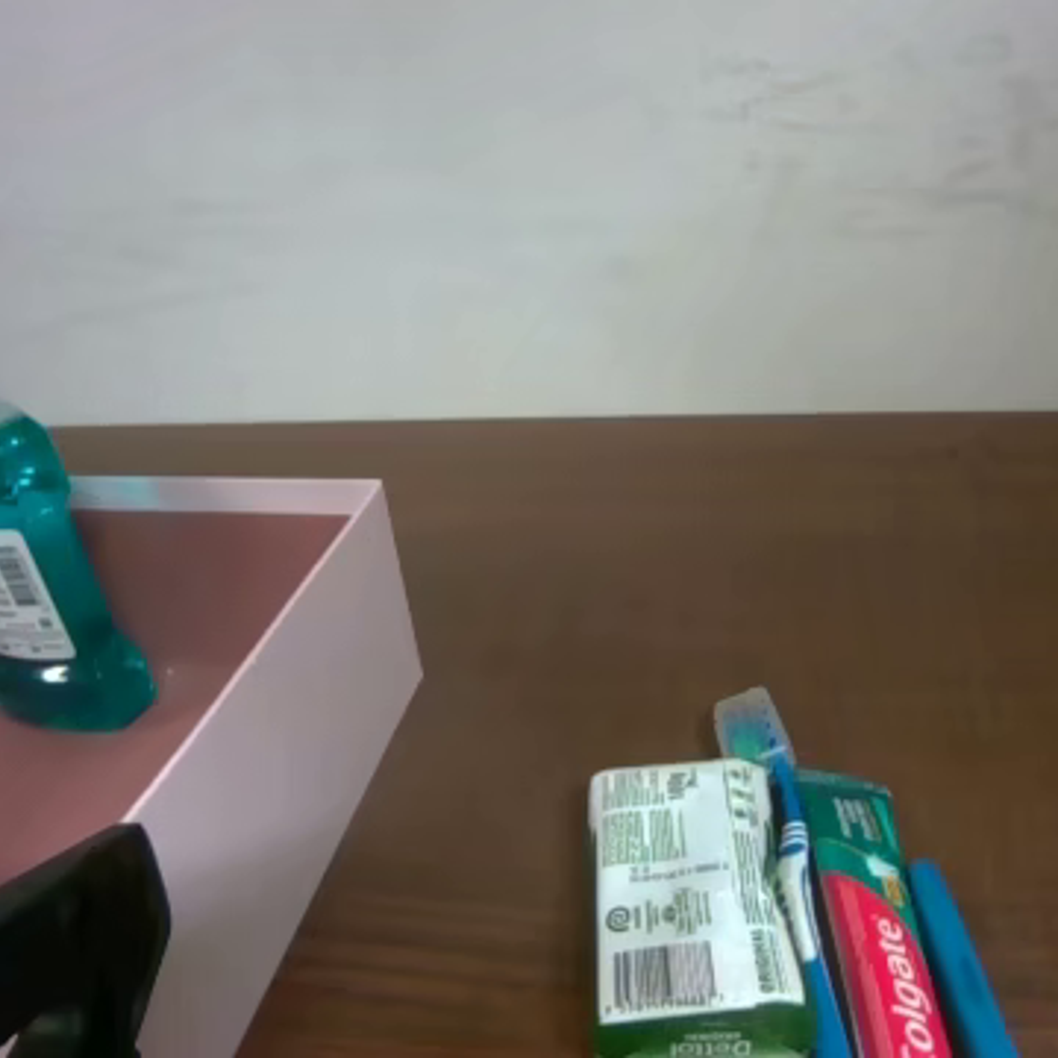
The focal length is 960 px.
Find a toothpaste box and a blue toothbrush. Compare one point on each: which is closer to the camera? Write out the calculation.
Toothpaste box: at (894, 1009), depth ≈ 24.2 cm
Blue toothbrush: at (750, 730), depth ≈ 34.5 cm
Compare the depths: 24.2 < 34.5
Answer: toothpaste box
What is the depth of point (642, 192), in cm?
56.6
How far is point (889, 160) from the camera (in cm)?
54.1
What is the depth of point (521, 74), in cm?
54.0
